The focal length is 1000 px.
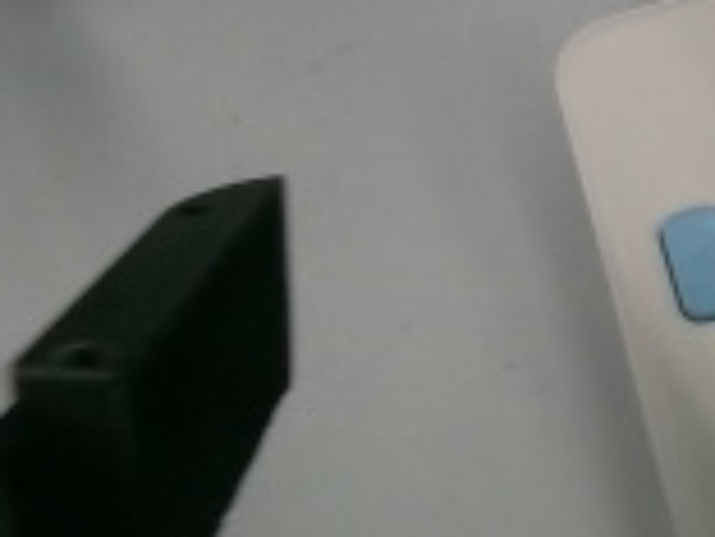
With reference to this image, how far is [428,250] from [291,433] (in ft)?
0.15

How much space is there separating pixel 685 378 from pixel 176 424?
97 millimetres

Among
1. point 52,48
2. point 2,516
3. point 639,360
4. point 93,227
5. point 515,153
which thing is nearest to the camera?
point 2,516

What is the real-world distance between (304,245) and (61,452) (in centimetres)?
14.2

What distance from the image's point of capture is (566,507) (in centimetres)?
18.0

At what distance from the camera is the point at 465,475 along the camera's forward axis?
188 millimetres

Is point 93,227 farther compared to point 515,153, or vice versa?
point 93,227

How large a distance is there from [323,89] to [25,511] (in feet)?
0.53

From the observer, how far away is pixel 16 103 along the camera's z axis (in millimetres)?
250

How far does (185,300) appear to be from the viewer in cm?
8.0

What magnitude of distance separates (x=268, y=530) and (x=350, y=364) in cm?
3.4

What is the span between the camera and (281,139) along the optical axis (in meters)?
0.22

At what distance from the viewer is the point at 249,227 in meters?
0.09

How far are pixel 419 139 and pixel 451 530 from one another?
7.9 cm

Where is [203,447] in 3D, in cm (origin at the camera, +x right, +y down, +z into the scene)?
(-1.2, 1.4, 8.4)

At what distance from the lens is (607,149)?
16.7 centimetres

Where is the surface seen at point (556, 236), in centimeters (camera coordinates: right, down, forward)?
(4.0, -0.6, 19.5)

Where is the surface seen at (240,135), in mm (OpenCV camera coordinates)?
(-25, -30, 227)

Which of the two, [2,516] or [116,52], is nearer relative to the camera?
[2,516]

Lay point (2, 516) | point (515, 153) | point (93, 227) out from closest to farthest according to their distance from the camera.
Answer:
point (2, 516) < point (515, 153) < point (93, 227)

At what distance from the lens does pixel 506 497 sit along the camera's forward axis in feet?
0.60

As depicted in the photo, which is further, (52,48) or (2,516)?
(52,48)

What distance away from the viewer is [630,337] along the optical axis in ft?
0.51
